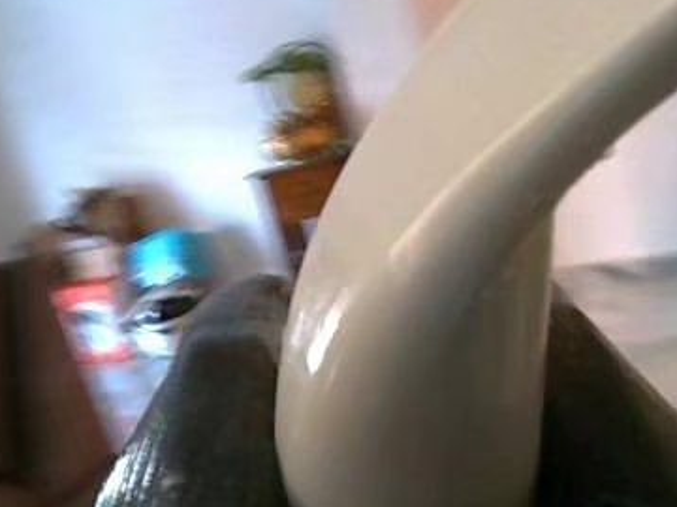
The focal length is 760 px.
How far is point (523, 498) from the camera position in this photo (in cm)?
6.5

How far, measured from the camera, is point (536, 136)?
76mm

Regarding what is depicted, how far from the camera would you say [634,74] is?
2.91 inches

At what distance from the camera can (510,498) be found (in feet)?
0.211

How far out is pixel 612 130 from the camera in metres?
0.077

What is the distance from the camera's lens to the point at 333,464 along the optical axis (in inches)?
2.35

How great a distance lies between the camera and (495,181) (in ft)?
0.252

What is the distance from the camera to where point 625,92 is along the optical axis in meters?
0.075
